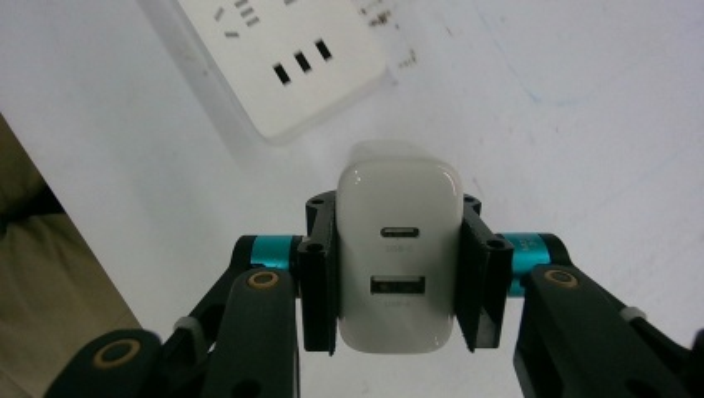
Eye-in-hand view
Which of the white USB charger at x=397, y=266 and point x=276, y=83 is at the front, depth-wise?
Pretty sure it's the white USB charger at x=397, y=266.
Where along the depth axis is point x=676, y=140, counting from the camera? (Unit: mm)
It's 256 mm away.
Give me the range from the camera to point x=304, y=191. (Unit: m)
I'd say 0.237 m.
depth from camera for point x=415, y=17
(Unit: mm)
Close to 242 mm.
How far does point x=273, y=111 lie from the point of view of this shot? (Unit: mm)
Depth: 207 mm.
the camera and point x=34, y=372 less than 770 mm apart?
yes
